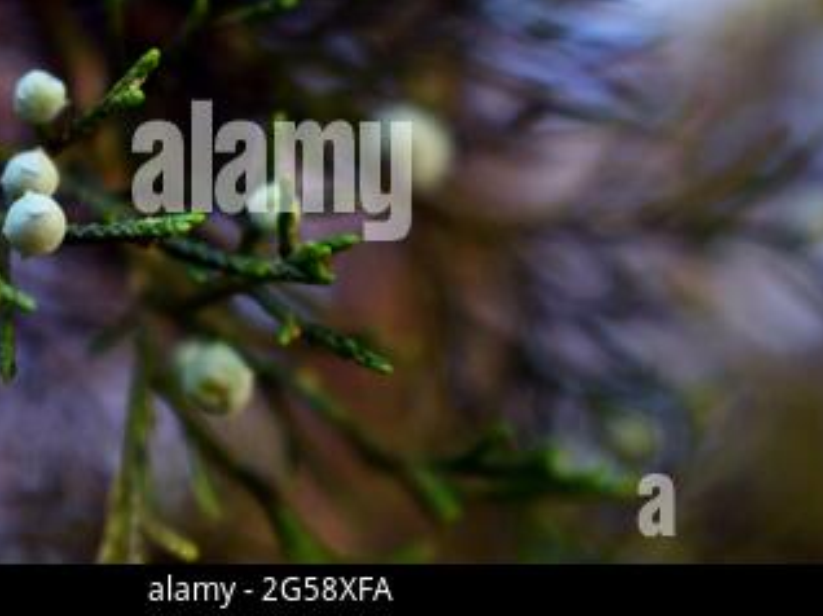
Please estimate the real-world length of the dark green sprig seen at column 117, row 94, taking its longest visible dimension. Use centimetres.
1.2 centimeters
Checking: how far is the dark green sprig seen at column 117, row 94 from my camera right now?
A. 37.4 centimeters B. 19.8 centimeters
B
